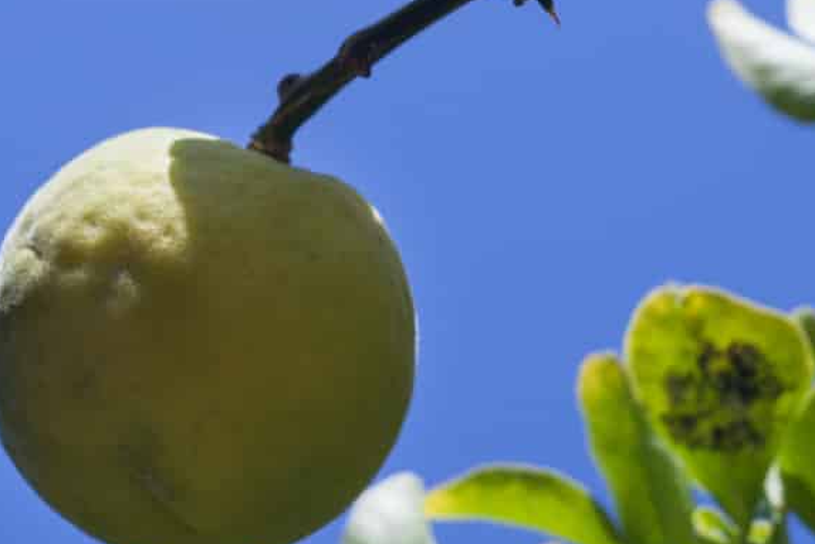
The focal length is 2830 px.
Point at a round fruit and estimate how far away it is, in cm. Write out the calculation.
Position in the image: (195, 347)
Edges: (0, 247), (392, 445)
Size in the image = sqrt((392 - 0)^2 + (445 - 247)^2) = 439 px
Actual size: about 4.3 cm
Depth = focal length * actual size / size in the image = 2830 * 4.3 / 439 = 27.7 cm
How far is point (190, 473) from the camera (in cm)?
27.1
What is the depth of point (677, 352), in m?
0.295
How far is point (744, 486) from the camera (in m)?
0.298
